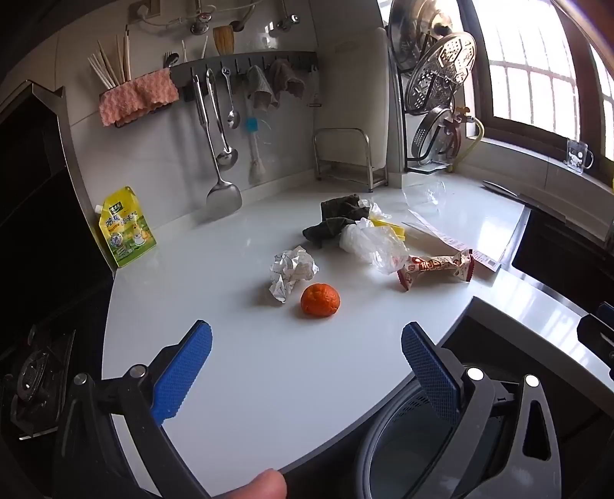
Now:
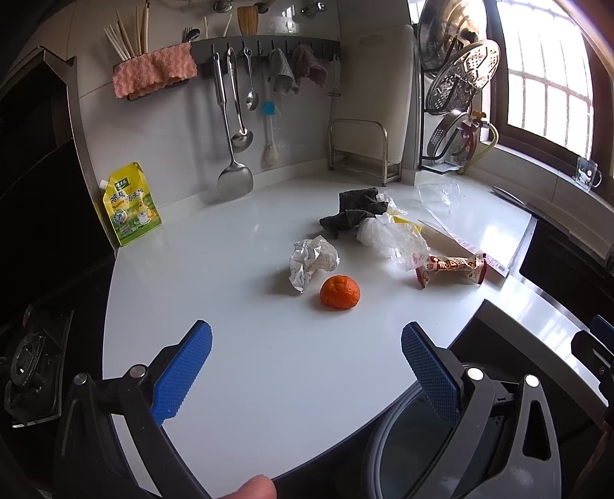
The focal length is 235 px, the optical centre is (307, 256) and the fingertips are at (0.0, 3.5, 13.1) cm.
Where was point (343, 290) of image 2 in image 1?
[320, 298]
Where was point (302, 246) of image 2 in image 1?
[282, 257]
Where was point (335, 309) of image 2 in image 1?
[316, 317]
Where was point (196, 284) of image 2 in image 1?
[187, 299]
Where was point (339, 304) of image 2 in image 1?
[318, 311]
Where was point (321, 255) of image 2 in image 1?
[300, 264]
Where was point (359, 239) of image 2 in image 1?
[341, 246]
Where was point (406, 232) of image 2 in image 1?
[383, 235]
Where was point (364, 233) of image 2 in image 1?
[345, 240]
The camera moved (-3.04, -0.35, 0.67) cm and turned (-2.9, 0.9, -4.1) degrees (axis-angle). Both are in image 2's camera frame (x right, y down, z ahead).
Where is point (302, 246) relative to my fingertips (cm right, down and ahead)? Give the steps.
Same point in image 1: (282, 257)
Lens distortion: small
Corrected for the turn = (282, 257) rotated by (2.9, -0.9, 4.1) degrees = (279, 243)
Shift in x = 279 - 302 = -23 px
Pixels from centre = 279 - 307 = -28 px
Depth = (focal length · move right - pixels from centre · move ahead) / shift = (235 · (-3.04) - (-28) · 0.67) / (-23) = (-714.4 - (-18.76)) / (-23) = -695.64 / (-23) = 30.2 cm
Right of the camera = (x - centre x) · depth / focal length = (302 - 307) · 30.2 / 235 = -0.6 cm
Down from the camera = (y - centre y) · depth / focal length = (246 - 256) · 30.2 / 235 = -1.3 cm
Offset = (right, down, depth) - fingertips = (-0.6, -1.3, 30.2) - (0.0, 3.5, 13.1) = (-0.6, -4.8, 17.1) cm
Between the fingers? no
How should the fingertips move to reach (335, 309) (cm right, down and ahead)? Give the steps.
Same point in image 1: (316, 317)
Lens distortion: small
Corrected for the turn = (316, 317) rotated by (2.9, -0.9, 4.1) degrees = (308, 305)
Shift in x = 308 - 335 = -27 px
Pixels from centre = 308 - 307 = 1 px
Depth = (focal length · move right - pixels from centre · move ahead) / shift = (235 · (-3.04) - 1 · 0.67) / (-27) = (-714.4 - 0.67) / (-27) = -715.07 / (-27) = 26.5 cm
Right of the camera = (x - centre x) · depth / focal length = (335 - 307) · 26.5 / 235 = 3.2 cm
Down from the camera = (y - centre y) · depth / focal length = (309 - 256) · 26.5 / 235 = 6.0 cm
Offset = (right, down, depth) - fingertips = (3.2, 6.0, 26.5) - (0.0, 3.5, 13.1) = (3.2, 2.5, 13.4) cm
Between the fingers? no
